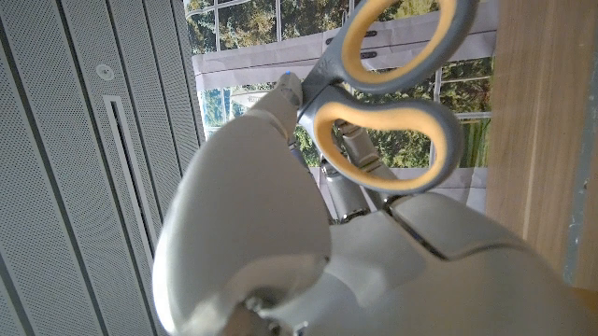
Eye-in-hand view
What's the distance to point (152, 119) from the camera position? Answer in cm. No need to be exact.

About 128 cm.

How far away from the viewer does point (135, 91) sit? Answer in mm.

About 1192 mm.

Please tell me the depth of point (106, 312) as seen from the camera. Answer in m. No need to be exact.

About 1.06 m.

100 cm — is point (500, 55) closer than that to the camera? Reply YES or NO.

YES.

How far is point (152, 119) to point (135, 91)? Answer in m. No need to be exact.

About 0.16 m.

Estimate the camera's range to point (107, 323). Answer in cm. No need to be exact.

About 107 cm.

